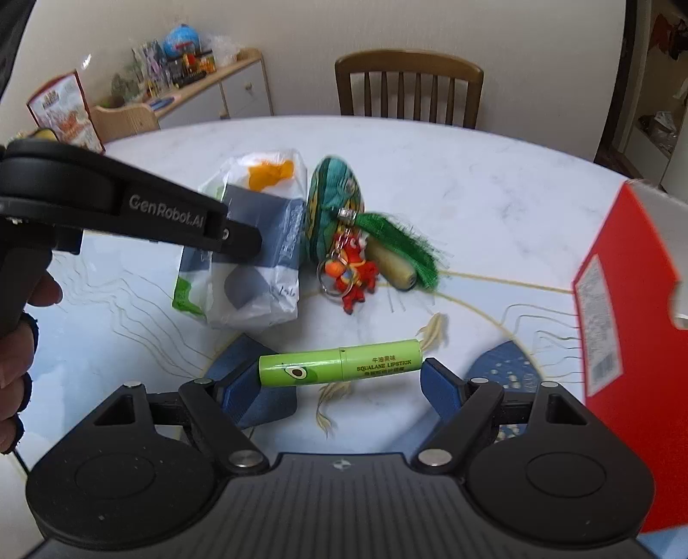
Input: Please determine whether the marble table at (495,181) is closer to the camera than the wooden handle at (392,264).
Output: No.
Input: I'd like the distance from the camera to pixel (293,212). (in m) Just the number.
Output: 0.180
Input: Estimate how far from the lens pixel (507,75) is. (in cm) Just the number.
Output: 78.5
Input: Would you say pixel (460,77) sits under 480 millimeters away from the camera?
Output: No.
